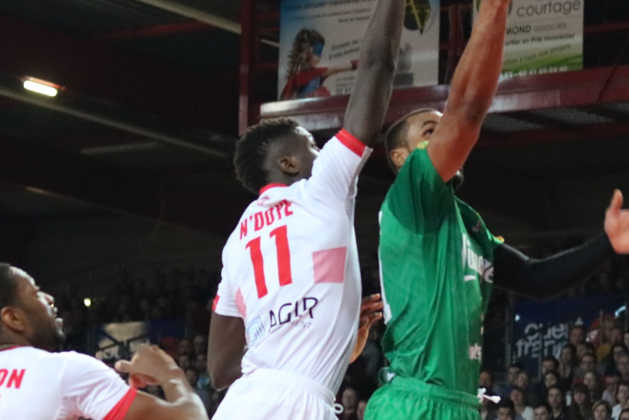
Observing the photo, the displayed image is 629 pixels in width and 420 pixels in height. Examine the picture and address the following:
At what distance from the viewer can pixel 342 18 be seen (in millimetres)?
18998

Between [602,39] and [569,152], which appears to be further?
[569,152]

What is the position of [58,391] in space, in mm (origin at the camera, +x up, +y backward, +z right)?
(-551, -5208, -777)

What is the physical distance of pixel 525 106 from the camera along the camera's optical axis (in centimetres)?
1806

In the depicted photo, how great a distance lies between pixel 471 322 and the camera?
6178mm

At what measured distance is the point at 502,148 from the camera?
2664 centimetres

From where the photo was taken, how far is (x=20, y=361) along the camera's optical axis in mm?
5266

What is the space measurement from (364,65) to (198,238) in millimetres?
25328

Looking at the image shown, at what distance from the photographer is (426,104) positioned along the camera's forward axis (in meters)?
18.0

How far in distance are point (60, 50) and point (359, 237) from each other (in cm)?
717

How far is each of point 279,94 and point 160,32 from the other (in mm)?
3957

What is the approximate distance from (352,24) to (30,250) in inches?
637

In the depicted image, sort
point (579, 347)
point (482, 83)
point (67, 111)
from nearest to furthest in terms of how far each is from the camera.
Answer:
point (482, 83), point (579, 347), point (67, 111)

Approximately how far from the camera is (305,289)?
6063mm

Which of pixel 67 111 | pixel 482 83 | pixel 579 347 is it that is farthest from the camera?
pixel 67 111

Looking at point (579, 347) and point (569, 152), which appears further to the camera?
point (569, 152)

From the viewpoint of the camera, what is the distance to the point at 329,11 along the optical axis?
19131 mm

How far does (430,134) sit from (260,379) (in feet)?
3.78

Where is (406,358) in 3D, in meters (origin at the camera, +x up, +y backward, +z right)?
(-0.53, -6.17, 0.33)

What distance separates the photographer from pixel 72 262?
109ft

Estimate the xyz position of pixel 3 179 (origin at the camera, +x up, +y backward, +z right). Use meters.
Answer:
(0.47, -26.85, -4.83)

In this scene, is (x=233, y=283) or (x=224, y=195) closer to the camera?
(x=233, y=283)

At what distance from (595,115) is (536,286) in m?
13.4
